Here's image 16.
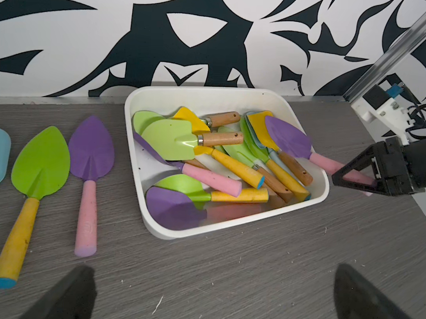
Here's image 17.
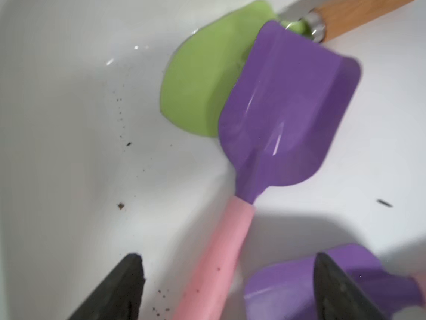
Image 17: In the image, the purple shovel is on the right.
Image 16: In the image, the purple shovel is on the left.
